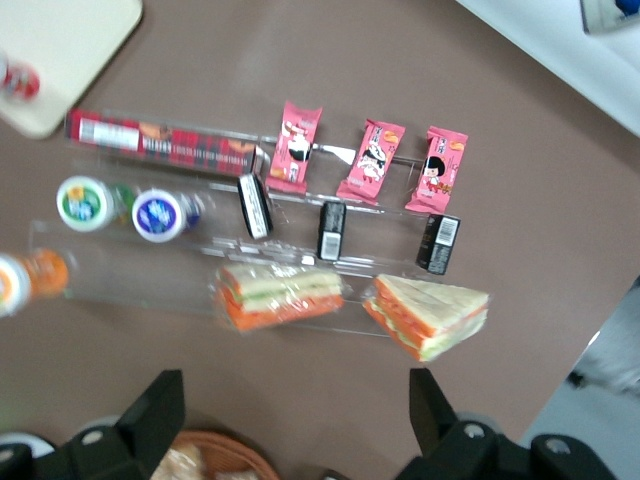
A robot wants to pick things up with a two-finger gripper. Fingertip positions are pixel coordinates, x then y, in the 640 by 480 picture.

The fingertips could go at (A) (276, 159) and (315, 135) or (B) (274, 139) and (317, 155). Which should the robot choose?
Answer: B

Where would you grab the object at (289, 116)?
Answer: [[271, 145], [318, 155]]

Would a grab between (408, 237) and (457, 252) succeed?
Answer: Yes

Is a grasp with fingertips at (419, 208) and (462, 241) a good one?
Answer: Yes

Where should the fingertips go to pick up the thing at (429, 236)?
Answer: [[407, 230], [461, 251]]

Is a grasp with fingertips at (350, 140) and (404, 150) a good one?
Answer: Yes

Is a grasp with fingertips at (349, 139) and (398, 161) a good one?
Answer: Yes

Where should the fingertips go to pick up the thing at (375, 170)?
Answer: [[348, 154], [390, 172]]

